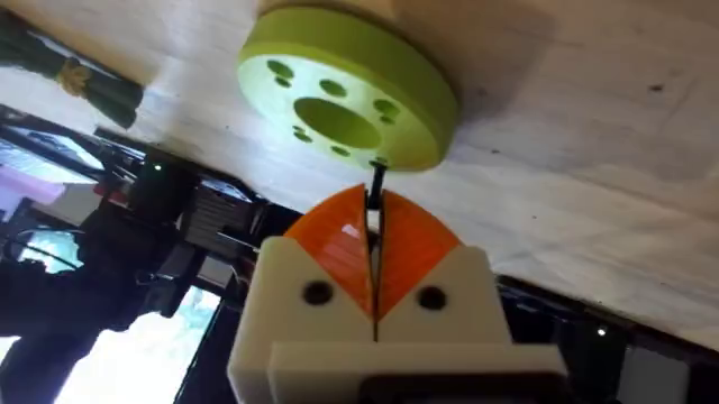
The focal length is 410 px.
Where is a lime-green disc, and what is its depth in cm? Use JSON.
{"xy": [355, 95], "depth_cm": 16.8}
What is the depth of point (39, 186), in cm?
193.6
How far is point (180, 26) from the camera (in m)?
0.181
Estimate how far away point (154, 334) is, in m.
2.783
